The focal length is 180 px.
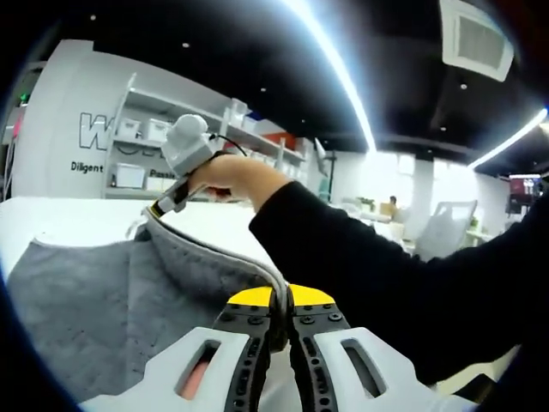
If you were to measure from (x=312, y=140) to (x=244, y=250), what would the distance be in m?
5.543

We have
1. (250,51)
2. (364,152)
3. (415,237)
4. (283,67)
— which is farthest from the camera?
(364,152)

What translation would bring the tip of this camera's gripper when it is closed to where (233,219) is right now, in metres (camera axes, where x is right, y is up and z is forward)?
(-0.181, -0.008, 0.627)

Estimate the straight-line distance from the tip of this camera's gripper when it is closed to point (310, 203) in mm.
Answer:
93

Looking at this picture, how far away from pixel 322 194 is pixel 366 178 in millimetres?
3882

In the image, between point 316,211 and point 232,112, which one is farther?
point 232,112

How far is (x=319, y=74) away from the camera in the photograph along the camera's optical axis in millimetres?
2278

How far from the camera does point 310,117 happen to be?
387.8cm

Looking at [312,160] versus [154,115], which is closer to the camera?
[154,115]

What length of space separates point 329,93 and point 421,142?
3.245 m

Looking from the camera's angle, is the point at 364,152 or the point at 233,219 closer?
the point at 233,219

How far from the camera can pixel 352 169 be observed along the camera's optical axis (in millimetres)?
5406

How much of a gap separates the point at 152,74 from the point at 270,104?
2465mm

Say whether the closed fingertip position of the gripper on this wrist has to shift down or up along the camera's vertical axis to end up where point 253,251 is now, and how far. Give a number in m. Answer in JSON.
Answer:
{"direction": "down", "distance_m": 0.055}

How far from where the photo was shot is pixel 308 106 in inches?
133.78

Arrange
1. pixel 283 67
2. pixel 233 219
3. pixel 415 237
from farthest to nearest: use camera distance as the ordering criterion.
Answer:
pixel 415 237
pixel 283 67
pixel 233 219

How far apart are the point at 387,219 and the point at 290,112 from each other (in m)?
3.026

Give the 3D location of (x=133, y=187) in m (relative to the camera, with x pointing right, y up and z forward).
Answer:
(-1.751, 0.216, 1.705)

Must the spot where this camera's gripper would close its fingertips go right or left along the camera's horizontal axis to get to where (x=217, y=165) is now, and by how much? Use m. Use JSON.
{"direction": "left", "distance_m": 0.073}

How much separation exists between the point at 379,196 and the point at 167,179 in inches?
205.91

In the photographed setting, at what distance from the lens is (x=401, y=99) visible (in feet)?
7.768

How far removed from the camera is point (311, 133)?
4873mm

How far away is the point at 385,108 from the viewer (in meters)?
2.864

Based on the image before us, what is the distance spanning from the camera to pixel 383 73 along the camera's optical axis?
1.871 m

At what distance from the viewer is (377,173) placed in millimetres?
4898

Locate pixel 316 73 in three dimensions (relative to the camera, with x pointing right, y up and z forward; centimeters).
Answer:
(59.8, 205.0, 226.0)

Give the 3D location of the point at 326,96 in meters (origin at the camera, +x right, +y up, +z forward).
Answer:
(0.912, 2.034, 2.906)
